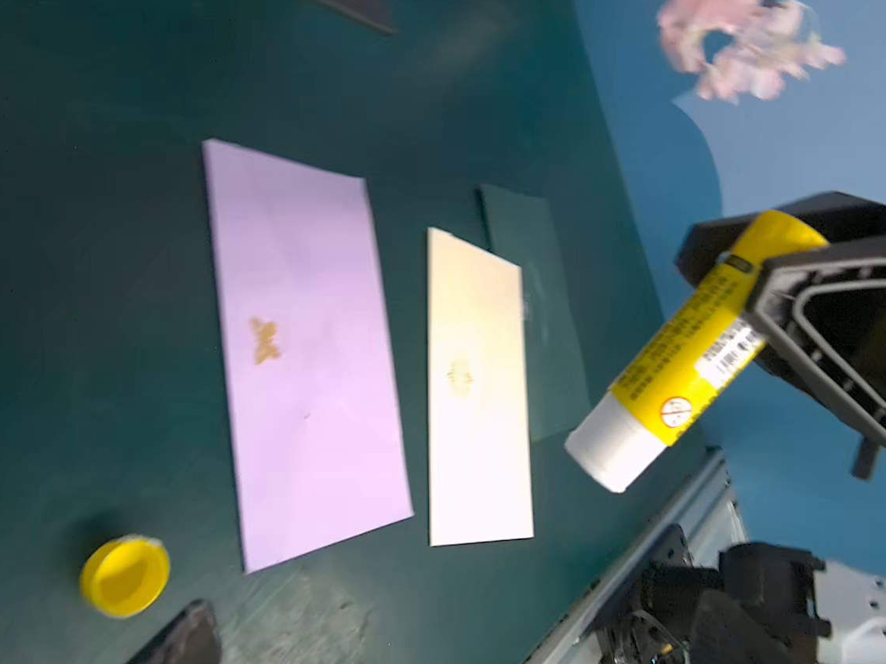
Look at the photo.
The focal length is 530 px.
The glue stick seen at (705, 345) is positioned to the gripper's right.
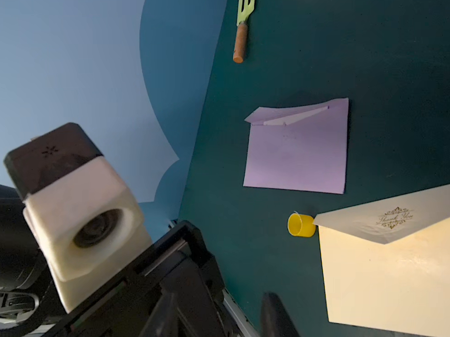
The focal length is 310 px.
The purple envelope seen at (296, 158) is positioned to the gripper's right.
